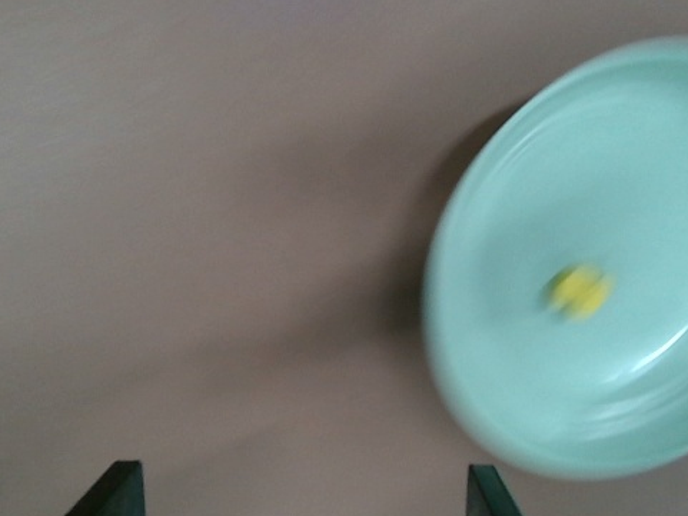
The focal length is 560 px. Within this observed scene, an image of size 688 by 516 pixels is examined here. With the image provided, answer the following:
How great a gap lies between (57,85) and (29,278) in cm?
8.1

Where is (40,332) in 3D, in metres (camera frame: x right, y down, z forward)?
(-0.133, 0.033, 0.240)

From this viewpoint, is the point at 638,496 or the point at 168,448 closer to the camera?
the point at 168,448

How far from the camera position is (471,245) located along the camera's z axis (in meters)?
0.246

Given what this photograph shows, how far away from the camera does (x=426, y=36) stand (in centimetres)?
23.2

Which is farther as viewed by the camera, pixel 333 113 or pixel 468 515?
pixel 333 113

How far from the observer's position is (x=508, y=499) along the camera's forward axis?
125 millimetres

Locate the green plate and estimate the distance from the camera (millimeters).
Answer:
(630, 259), 265 millimeters

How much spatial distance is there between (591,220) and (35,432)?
27.5 cm

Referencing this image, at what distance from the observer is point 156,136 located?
0.746 feet

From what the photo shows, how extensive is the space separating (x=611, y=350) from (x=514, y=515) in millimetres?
186

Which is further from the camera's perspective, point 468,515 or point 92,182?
point 92,182

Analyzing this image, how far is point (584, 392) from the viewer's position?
27.9cm

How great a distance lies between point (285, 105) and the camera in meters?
0.231

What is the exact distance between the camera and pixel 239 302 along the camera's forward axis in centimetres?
24.9

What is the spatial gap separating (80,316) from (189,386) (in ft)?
0.188

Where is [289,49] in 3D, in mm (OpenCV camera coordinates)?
(-22, -85, 226)

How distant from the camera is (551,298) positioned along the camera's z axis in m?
0.263
